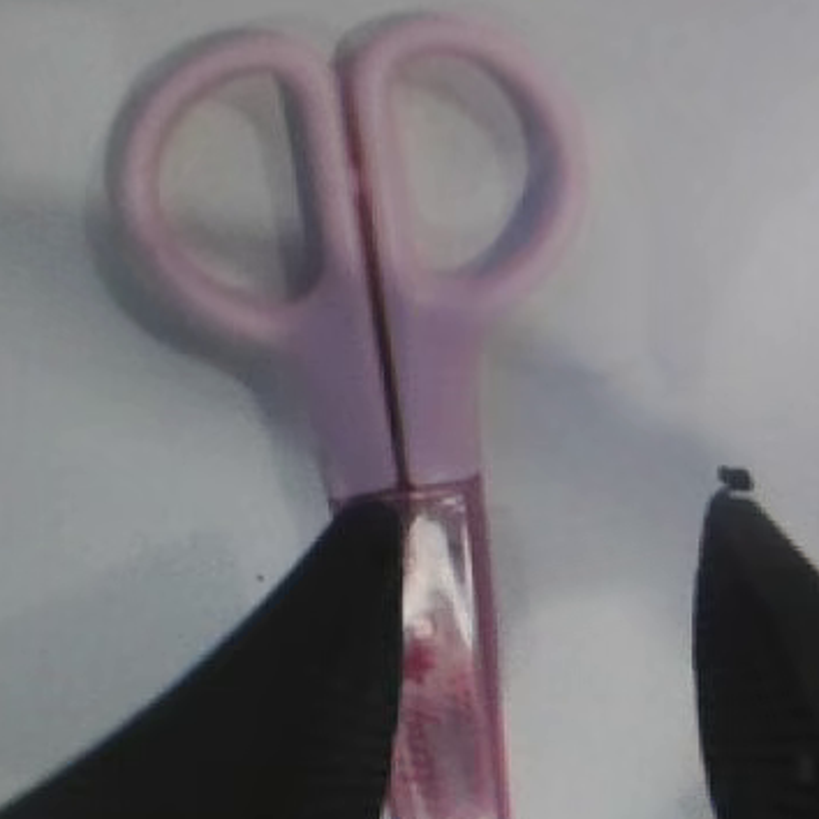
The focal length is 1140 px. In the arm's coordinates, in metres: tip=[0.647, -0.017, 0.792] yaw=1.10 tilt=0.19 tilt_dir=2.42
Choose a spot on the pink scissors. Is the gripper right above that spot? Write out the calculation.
Pink scissors: at (357, 260)
Where the gripper would land: (541, 495)
Offset right in the image ≈ -0.023 m
Offset up in the image ≈ 0.031 m
Image right, in the arm's axes = (cos(yaw), sin(yaw)) = (cos(1.10), sin(1.10)) = (0.454, 0.891)
Image up, in the arm's axes = (-sin(yaw), cos(yaw)) = (-0.891, 0.454)
Move = offset right × image right + offset up × image up = -0.023 × (0.454, 0.891) + 0.031 × (-0.891, 0.454) = (-0.038, -0.006) m
Target = tip + move = (0.647, -0.017) + (-0.038, -0.006) = (0.609, -0.023) m
Distance to move = √((-0.038)² + (-0.006)²) = 0.038 m
Lined up (within 0.02 m)? 0.038 ≥ 0.02, so no
